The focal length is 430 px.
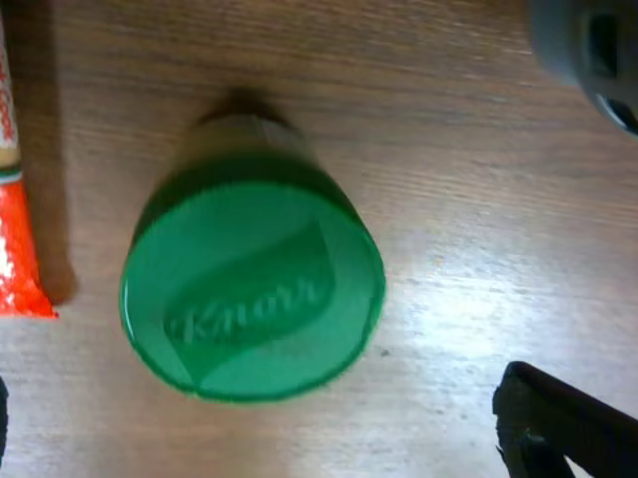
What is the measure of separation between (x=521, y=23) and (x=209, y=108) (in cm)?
12.2

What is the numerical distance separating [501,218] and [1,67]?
20.6cm

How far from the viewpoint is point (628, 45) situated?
113 mm

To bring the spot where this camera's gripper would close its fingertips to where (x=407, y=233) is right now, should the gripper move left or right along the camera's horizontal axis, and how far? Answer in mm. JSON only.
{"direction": "right", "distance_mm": 50}

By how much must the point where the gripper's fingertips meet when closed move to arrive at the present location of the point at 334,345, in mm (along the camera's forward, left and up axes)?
(20, -14, 6)

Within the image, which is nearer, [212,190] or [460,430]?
[212,190]

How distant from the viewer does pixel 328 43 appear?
6.26 inches

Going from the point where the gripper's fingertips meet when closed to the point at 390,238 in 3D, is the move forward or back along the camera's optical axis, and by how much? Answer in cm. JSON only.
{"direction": "forward", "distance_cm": 10.6}

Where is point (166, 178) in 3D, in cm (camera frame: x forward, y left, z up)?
(10.4, 3.8, 1.5)

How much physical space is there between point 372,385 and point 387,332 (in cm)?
3.6

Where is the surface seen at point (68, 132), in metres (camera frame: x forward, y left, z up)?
(0.154, 0.095, 0.041)

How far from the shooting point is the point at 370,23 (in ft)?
0.522

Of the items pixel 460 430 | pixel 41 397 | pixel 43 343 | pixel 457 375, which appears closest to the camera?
pixel 41 397

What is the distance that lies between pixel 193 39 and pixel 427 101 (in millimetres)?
93

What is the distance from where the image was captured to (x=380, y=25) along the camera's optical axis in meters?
0.160

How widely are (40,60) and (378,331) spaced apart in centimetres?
18.7

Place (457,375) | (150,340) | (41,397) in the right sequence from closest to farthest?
(41,397) → (150,340) → (457,375)

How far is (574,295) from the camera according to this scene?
23.7cm

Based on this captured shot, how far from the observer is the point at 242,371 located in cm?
11.4

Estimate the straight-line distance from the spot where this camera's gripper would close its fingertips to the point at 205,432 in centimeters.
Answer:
16.7

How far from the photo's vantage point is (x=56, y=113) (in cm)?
15.0

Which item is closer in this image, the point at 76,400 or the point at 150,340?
the point at 150,340

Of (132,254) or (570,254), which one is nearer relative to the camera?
(132,254)

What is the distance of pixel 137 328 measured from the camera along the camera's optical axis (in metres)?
0.101

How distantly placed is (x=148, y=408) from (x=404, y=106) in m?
0.194

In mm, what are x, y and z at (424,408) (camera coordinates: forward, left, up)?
(255, -60, -98)

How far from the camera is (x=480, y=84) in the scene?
177 mm
